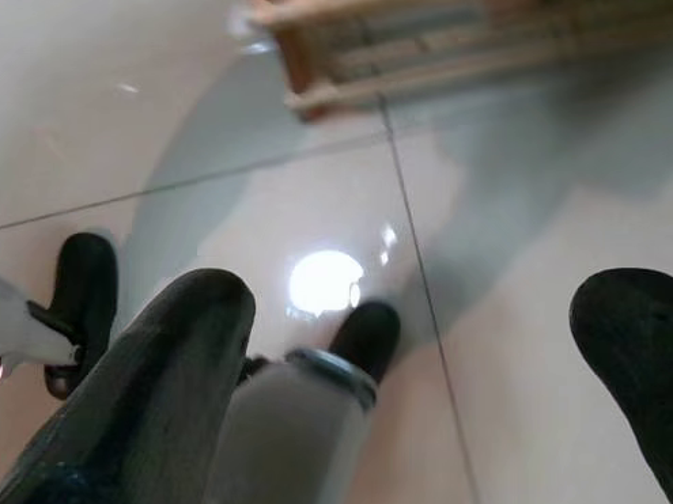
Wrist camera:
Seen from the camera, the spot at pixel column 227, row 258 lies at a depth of 64.4 centimeters.
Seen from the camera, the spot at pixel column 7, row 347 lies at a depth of 47.5 centimeters.
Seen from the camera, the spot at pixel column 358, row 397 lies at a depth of 28.3 centimeters.
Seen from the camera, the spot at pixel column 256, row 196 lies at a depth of 64.3 centimeters.
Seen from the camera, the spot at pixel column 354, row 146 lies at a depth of 63.4 centimeters.
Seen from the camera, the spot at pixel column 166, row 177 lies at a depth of 65.1 centimeters.
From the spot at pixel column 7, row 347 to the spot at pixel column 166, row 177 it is 25.8 centimeters.
